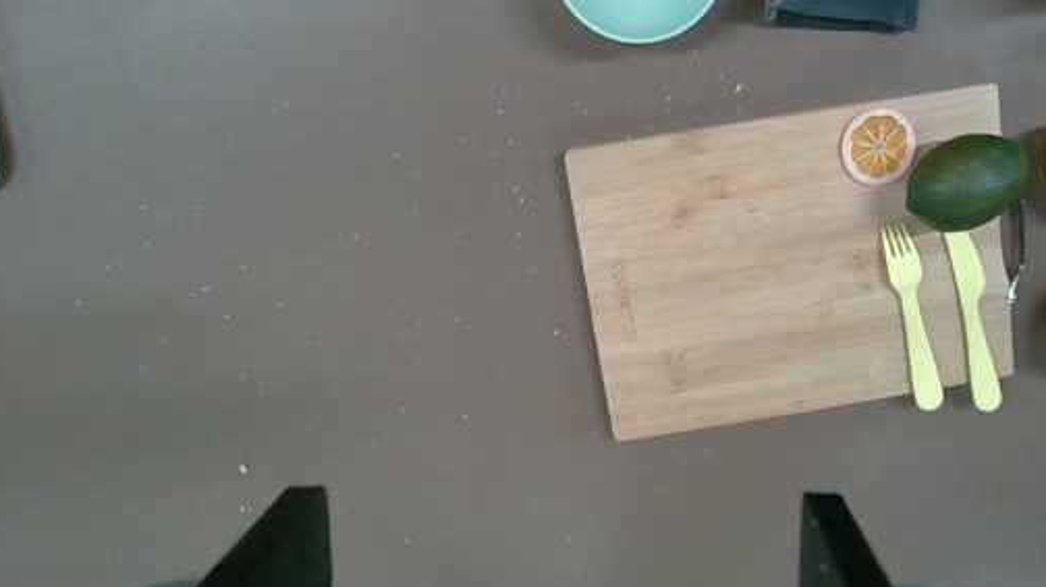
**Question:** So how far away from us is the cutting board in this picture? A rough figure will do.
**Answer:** around 63 cm

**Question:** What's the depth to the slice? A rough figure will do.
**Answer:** around 60 cm

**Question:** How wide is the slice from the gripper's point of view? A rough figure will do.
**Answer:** around 6 cm

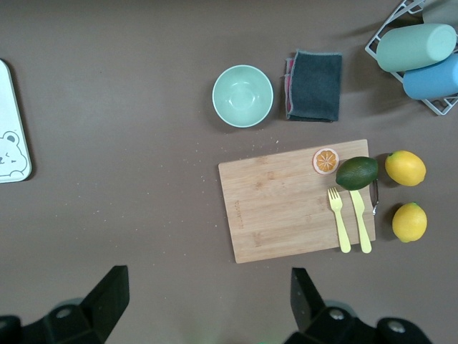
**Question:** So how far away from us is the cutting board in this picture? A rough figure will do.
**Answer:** around 63 cm

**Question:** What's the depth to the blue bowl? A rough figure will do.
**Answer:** around 58 cm

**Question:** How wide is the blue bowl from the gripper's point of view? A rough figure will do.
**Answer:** around 12 cm

